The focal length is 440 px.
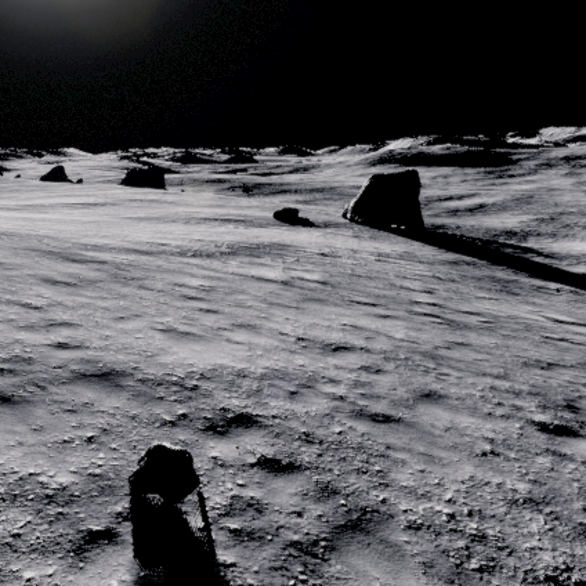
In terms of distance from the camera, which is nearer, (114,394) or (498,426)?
(114,394)

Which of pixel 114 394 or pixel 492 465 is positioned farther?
pixel 492 465

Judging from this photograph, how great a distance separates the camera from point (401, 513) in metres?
5.45

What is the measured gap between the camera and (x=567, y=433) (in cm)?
858

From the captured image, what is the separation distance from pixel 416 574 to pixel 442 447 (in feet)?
8.77

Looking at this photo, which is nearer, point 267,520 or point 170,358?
point 267,520

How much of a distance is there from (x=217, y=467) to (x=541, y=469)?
4910 mm

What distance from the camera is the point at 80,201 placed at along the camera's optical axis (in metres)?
52.4

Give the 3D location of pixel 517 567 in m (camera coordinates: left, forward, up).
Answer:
(-2.32, 5.13, -2.89)

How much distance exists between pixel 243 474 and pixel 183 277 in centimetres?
911

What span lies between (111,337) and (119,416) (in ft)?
8.53

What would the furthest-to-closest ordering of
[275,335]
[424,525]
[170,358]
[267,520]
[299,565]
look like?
[275,335], [170,358], [424,525], [267,520], [299,565]

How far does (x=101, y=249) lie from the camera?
629 inches

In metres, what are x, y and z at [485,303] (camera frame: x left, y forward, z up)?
(-7.45, 18.71, -0.38)

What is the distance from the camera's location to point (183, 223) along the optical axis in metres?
33.5

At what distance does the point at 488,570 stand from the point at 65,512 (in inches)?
171

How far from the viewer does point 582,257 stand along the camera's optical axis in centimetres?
4106

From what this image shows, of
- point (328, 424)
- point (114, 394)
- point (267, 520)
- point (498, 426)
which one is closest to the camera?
point (267, 520)

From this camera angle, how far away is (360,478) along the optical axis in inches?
231

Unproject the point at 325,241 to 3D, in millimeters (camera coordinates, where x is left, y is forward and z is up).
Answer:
(-2073, 31530, 3675)

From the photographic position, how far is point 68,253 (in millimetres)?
13897

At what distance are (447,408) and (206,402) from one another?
4.42m

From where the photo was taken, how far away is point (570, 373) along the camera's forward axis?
470 inches
